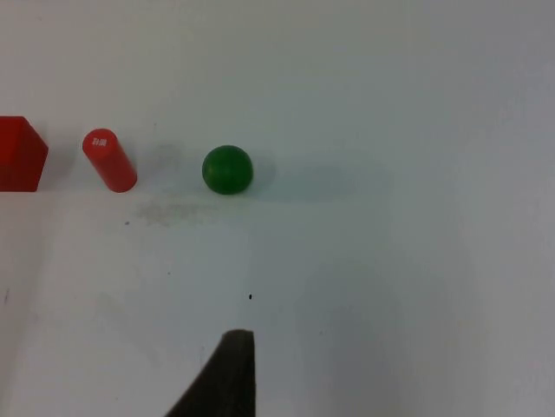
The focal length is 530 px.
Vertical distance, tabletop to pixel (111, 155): 5.5 cm
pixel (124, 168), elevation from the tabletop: 3.0 cm
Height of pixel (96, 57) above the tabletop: 0.0 cm
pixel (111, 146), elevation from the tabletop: 6.0 cm
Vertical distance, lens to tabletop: 41.1 cm
